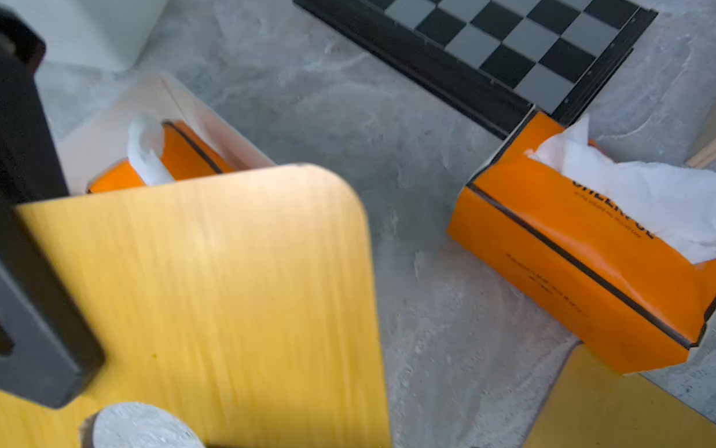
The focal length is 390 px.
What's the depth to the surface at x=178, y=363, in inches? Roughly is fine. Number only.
3
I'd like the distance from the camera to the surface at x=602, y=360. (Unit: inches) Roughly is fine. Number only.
11
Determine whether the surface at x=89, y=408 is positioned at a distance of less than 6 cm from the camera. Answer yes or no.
No
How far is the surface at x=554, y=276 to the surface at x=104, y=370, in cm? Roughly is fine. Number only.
25
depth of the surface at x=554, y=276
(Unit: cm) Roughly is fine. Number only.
26
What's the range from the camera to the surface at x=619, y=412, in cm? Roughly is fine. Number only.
27
